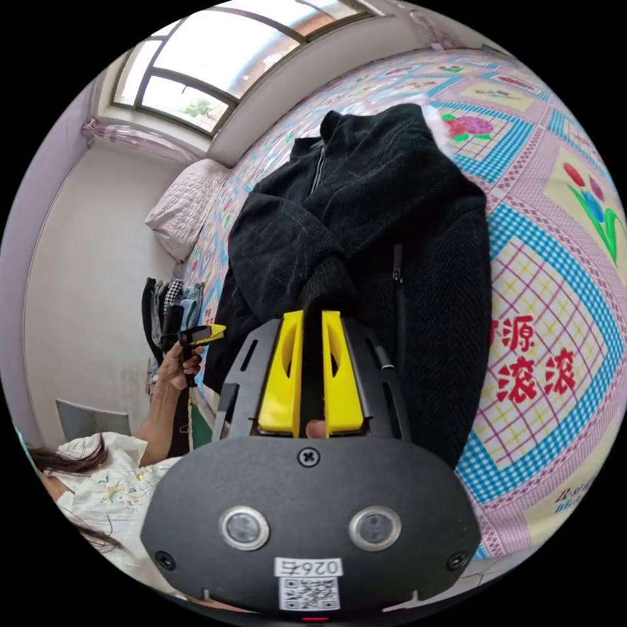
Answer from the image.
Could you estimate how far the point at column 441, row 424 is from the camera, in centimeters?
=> Estimated at 13.0 cm.
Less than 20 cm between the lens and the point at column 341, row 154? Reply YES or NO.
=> NO
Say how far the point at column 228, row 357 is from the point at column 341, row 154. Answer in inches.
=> roughly 22.5 in
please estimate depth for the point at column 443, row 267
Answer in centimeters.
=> 15.7 cm.
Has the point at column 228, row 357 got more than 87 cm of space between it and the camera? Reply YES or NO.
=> NO
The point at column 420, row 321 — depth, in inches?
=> I'd estimate 6.7 in.
